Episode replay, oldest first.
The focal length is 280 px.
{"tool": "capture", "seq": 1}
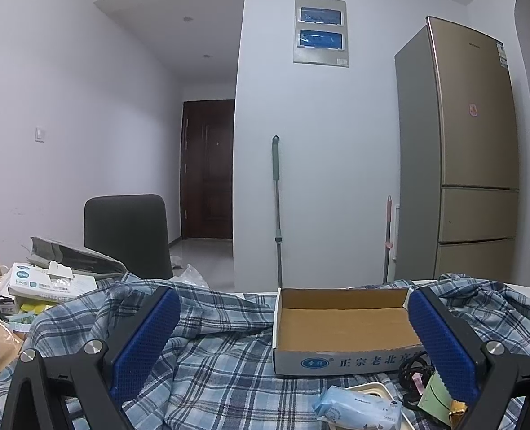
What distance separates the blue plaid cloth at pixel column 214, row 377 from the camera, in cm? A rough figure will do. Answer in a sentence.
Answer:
It's 29 cm away.
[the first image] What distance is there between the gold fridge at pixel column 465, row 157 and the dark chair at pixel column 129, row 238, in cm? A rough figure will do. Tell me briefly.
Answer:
About 144 cm, straight-line.
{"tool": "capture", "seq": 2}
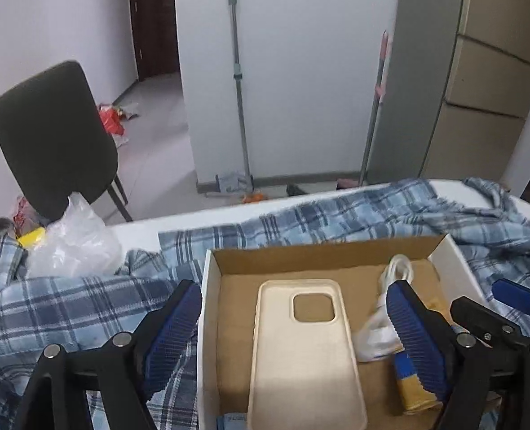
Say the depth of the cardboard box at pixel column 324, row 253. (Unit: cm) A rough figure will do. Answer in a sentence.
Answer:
It's roughly 25 cm from the lens.
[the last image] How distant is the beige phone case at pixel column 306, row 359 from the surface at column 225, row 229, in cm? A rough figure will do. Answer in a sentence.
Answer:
It's about 17 cm.
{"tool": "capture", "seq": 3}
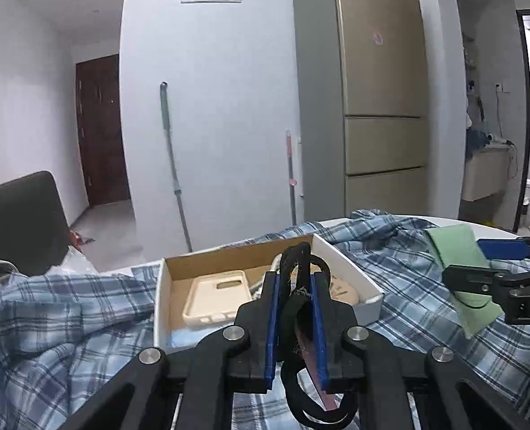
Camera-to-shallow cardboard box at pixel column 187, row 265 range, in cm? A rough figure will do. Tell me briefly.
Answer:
Close to 39 cm.
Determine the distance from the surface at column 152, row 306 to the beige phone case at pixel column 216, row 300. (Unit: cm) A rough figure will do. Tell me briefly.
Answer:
~10 cm
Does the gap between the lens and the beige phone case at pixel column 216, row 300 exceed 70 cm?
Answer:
no
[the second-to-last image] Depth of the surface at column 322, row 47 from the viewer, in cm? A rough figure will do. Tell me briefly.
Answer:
Around 101 cm.
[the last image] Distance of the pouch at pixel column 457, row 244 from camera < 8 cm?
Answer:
no
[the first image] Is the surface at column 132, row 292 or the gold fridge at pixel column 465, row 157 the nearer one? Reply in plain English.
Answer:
The surface at column 132, row 292, by the look of it.
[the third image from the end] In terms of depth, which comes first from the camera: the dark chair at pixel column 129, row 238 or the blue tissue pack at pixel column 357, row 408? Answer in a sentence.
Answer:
The blue tissue pack is closer to the camera.
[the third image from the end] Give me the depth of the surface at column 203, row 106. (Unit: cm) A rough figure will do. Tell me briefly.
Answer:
Depth: 403 cm.
